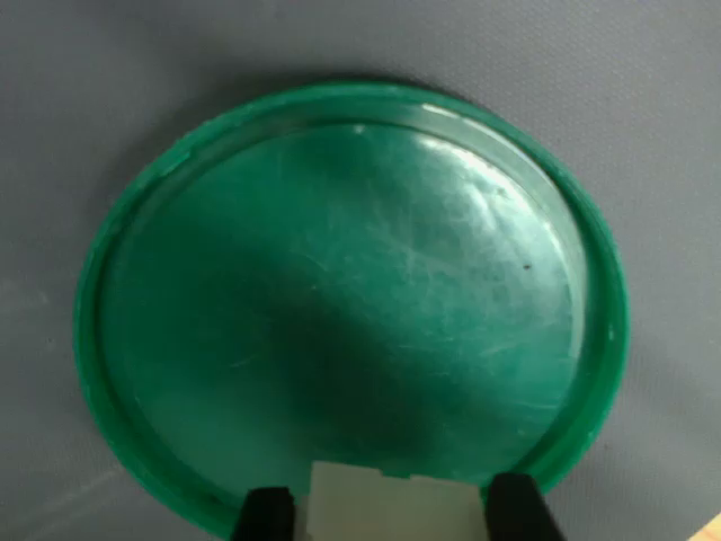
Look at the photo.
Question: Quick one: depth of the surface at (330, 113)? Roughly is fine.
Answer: 10 cm, roughly.

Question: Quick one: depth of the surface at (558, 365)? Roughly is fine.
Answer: 11 cm, roughly.

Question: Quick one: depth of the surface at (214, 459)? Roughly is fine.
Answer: 12 cm, roughly.

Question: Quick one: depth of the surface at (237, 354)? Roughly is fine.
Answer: 11 cm, roughly.

